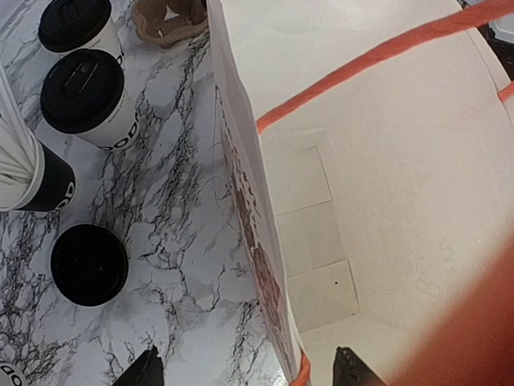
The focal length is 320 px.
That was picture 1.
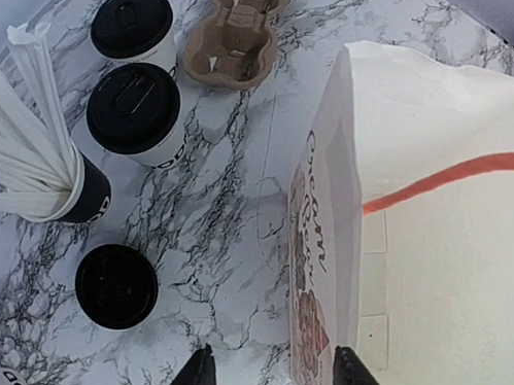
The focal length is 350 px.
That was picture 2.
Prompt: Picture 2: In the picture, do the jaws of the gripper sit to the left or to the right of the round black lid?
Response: right

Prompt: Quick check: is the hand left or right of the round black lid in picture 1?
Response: right

